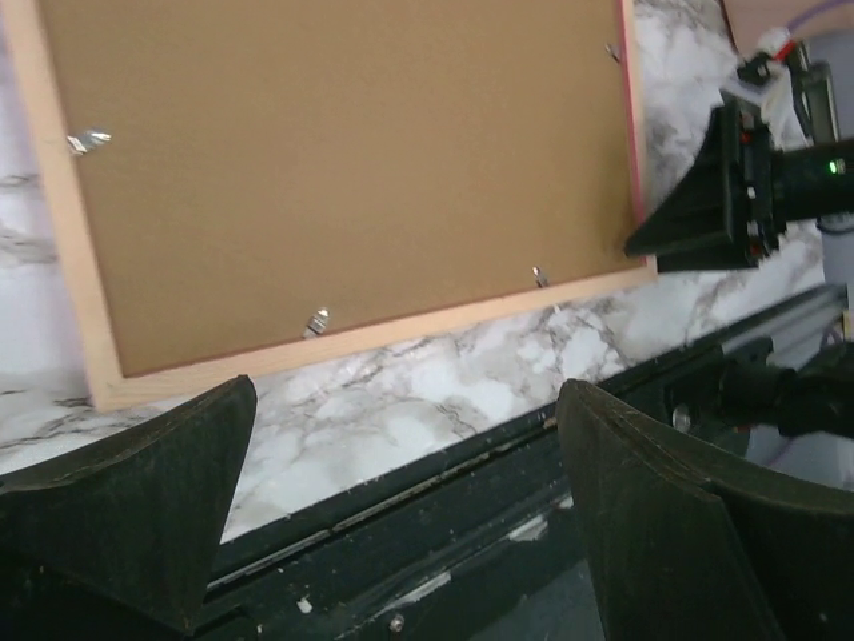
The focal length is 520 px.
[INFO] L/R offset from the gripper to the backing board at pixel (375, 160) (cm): left: 3
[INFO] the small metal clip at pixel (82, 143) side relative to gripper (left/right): left
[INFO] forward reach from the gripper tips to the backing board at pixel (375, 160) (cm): 22
